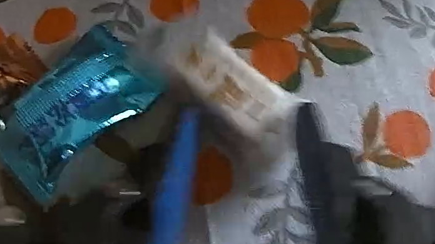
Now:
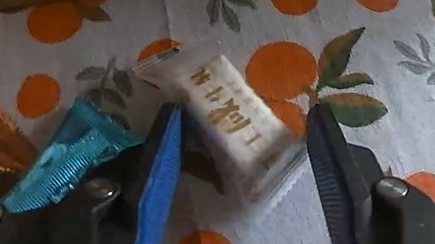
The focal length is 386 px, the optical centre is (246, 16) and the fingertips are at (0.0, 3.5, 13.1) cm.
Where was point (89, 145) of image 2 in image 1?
[101, 62]
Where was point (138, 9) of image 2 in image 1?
out of view
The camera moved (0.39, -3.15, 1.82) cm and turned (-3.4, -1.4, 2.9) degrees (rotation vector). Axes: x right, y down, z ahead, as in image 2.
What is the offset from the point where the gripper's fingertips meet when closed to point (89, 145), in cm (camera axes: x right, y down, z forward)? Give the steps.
In image 1: (101, 62)
Lens distortion: too large to triangulate
Depth by eye ~ 11.3 cm
Right of the camera ~ -5.1 cm
Down from the camera ~ 4.2 cm
Offset = (right, down, depth) - fingertips = (-5.1, 4.2, 11.3) - (0.0, 3.5, 13.1) = (-5.1, 0.7, -1.8) cm
Between the fingers? no
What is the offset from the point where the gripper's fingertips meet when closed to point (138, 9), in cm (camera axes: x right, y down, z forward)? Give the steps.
In image 1: out of view, so can't triangulate
Depth by eye ~ 15.6 cm
Right of the camera = (x - centre x) * depth / focal length = (138 - 246) * 15.6 / 386 = -4.4 cm
Down from the camera = (y - centre y) * depth / focal length = (9 - 16) * 15.6 / 386 = -0.3 cm
Offset = (right, down, depth) - fingertips = (-4.4, -0.3, 15.6) - (0.0, 3.5, 13.1) = (-4.4, -3.8, 2.5) cm
Between the fingers? no
